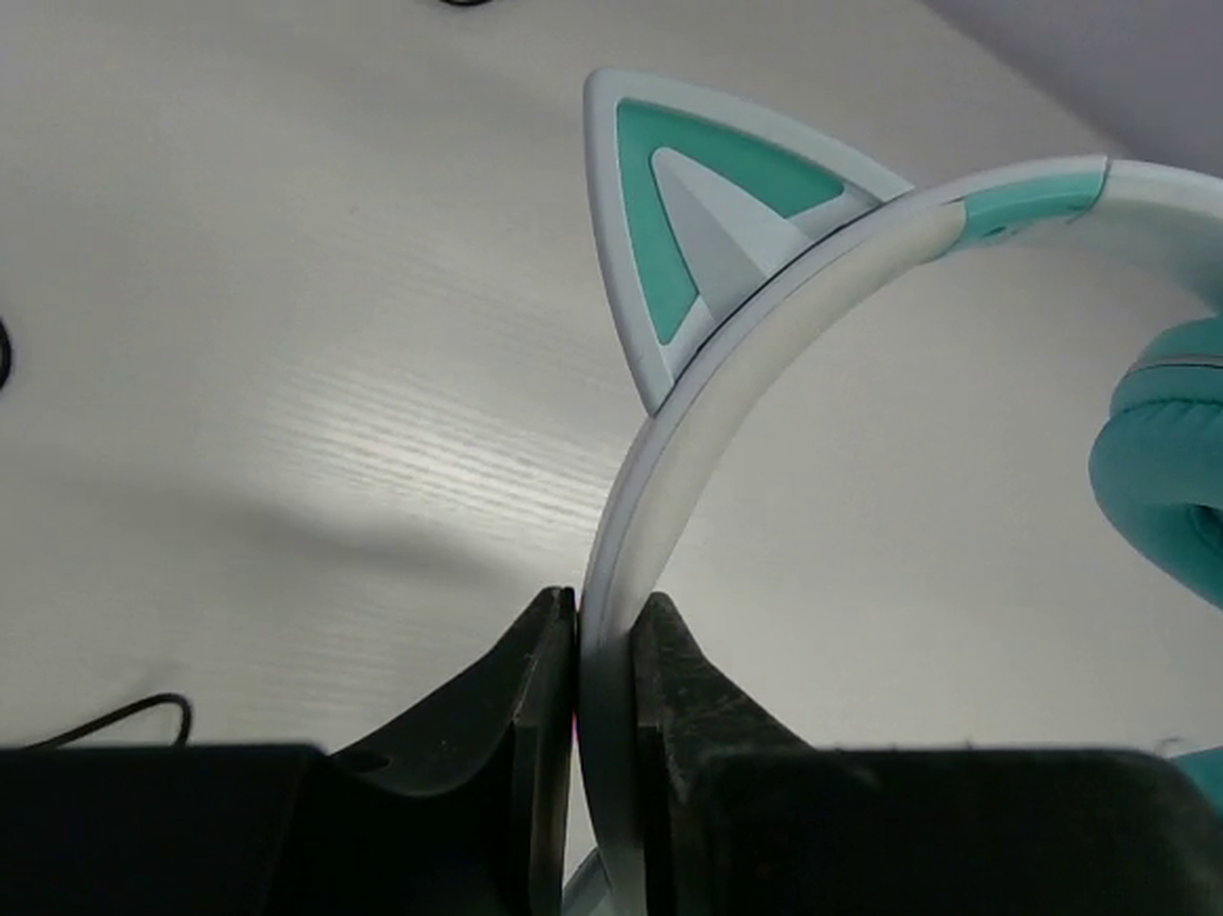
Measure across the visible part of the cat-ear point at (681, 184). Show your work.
True size ≈ 4.1 cm
Edges: (589, 78), (764, 280)
Size in the image = sqrt((764 - 589)^2 + (280 - 78)^2) = 267 px
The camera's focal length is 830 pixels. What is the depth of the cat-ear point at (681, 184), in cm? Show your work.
Distance from the camera = focal length * true size / size in the image = 830 * 4.1 / 267 = 12.7 cm
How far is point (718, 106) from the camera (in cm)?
12.4
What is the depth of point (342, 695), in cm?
28.6
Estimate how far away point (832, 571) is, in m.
0.400
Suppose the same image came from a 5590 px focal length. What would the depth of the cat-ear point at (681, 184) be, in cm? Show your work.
Distance from the camera = focal length * true size / size in the image = 5590 * 4.1 / 267 = 85.8 cm
